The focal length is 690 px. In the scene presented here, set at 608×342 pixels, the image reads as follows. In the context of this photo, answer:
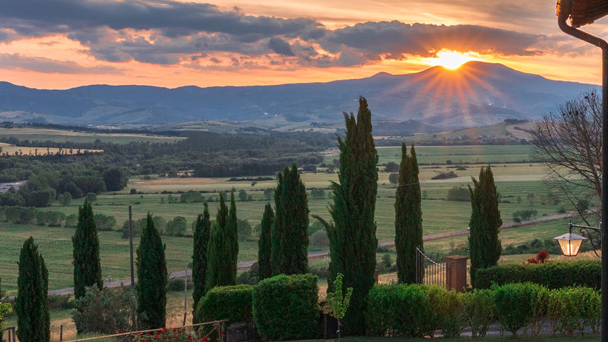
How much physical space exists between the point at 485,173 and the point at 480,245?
2416 millimetres

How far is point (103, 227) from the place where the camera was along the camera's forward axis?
61.2 m

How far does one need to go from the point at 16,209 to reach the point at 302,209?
167ft

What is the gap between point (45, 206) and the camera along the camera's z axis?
228ft

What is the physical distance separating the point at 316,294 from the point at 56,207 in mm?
55715

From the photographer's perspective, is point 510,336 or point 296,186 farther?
point 296,186

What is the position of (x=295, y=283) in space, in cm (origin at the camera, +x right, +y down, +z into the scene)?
(-11, 310, 1966)

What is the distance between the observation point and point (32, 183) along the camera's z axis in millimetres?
71216

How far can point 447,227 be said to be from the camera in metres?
60.2

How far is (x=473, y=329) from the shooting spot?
1852 cm

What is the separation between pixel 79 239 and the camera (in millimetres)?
26154

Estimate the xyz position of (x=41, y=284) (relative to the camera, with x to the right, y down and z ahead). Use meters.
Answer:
(-7.23, 3.23, 21.97)

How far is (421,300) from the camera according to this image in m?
18.6

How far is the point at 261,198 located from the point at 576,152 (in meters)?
53.7

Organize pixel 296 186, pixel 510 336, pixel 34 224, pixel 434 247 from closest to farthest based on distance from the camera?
pixel 510 336 < pixel 296 186 < pixel 434 247 < pixel 34 224

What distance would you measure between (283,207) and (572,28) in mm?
16778

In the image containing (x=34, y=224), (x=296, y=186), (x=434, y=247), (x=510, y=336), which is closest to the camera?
(x=510, y=336)

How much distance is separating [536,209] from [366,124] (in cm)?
4817

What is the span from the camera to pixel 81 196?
7476 centimetres

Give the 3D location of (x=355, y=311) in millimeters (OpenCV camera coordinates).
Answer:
(1556, 3993, 19907)

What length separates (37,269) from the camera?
2182 centimetres

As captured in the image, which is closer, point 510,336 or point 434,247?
point 510,336
